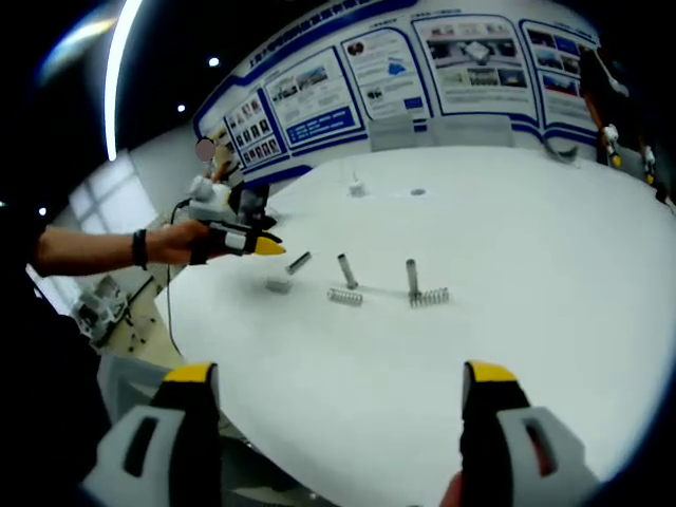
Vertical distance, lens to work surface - 22.2 cm
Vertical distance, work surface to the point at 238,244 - 12.0 cm
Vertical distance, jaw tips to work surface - 10.3 cm
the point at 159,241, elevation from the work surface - 18.4 cm
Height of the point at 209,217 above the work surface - 16.6 cm
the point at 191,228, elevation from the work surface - 17.0 cm
